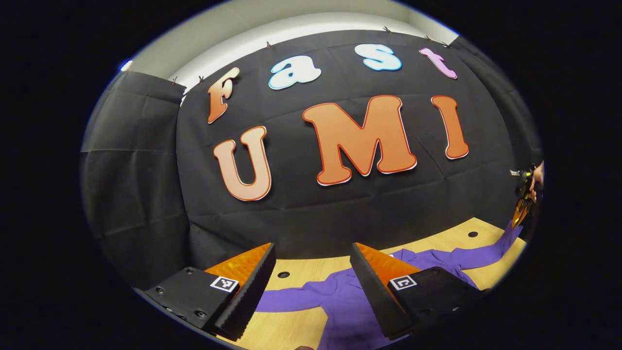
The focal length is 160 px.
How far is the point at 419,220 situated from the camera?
51.8 cm

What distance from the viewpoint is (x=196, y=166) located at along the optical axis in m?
0.68

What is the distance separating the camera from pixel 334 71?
1.609 feet

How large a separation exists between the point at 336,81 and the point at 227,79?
24.65 inches

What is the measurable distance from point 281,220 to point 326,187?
0.27m

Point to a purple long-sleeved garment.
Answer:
(339, 297)

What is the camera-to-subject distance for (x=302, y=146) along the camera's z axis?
0.57m

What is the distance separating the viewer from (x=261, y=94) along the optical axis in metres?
0.59

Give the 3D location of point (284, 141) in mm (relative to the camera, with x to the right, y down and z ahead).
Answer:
(-100, -166, 582)

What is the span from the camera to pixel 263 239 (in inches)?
27.42

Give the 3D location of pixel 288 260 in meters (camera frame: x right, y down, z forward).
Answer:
(-0.112, 0.483, 0.713)

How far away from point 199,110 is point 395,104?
1013 mm

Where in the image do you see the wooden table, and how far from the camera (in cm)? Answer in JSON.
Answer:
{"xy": [301, 267], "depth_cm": 63.1}

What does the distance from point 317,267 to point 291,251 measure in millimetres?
159

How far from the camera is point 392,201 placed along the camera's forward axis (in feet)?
1.72

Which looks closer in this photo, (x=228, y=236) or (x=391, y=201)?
(x=391, y=201)

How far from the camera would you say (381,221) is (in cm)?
56.9

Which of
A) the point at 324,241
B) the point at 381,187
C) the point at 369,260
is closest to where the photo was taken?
the point at 369,260
